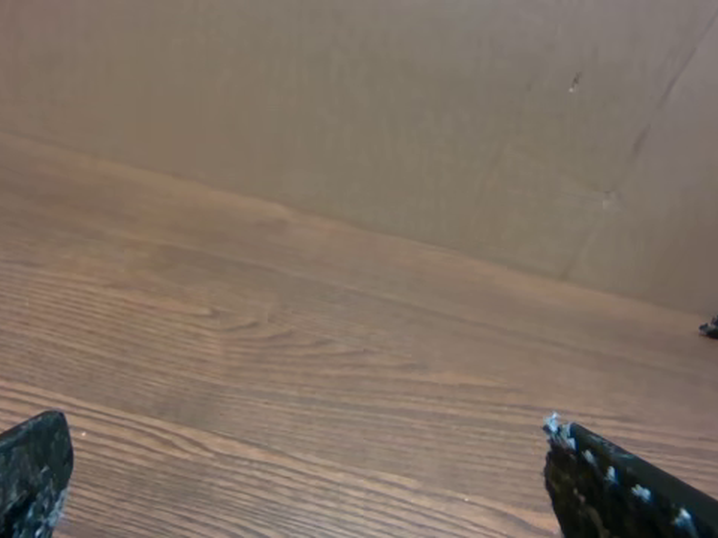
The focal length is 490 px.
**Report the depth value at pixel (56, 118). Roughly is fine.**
58 centimetres

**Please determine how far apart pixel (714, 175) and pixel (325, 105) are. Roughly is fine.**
46 centimetres

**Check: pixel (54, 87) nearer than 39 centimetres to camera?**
no

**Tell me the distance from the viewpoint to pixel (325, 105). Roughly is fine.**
57 centimetres

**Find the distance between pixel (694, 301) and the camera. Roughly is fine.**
68 centimetres

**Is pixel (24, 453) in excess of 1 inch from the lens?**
yes

